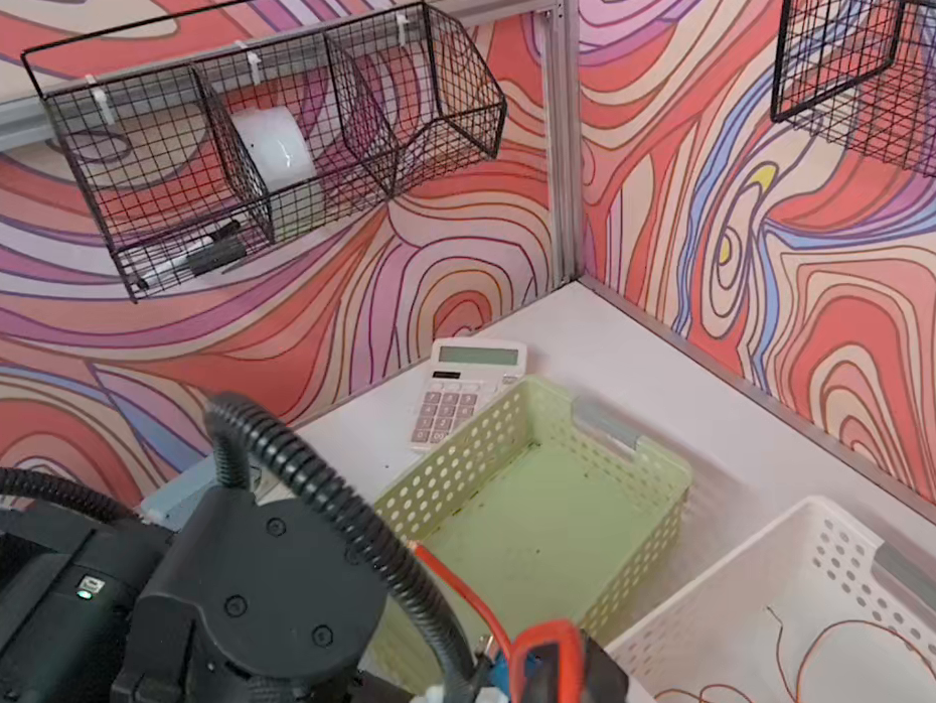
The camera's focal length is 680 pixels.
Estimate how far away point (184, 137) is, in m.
0.648
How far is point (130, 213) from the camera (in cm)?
64.5
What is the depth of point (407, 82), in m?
0.753
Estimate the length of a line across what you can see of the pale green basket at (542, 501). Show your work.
True span ≈ 19.6 cm
Edge pixels: (477, 590), (624, 424)
Apparent span = √((624 − 477)² + (590 − 424)²) = 222 px
